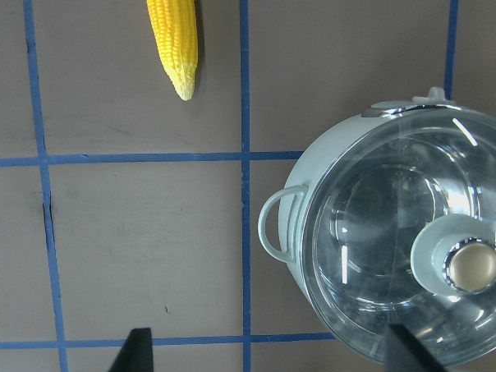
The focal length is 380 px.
[request] which direction should the robot hand go, and how much, to face the corn straight on
Report lengths in centimeters. Count left and down as positive.
[reply] 7.6, -21.4
[request] Please report the left/right offset of the pot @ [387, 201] from the gripper. Report lengths in centimeters. Count left as positive.
[reply] -15.7
[request] Estimate the distance between the camera and the pot. Report lengths in centimeters.
[reply] 42.4
[request] Is the gripper going to be short of the corn even after moving 50 cm in the direction it points? Yes or no?
[reply] no
[request] In the wrist camera's image, what's the vertical gap between the pot and the gripper's pointing direction (centimeters)? Use signs: + is down.
[reply] -2.6
